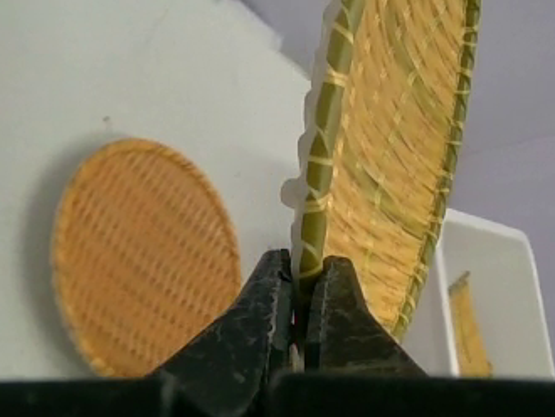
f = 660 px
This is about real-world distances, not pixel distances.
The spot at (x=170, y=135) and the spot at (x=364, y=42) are 375 mm apart.
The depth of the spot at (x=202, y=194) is 519 mm.
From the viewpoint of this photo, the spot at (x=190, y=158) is 546 mm away.
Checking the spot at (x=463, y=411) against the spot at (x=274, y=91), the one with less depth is the spot at (x=463, y=411).
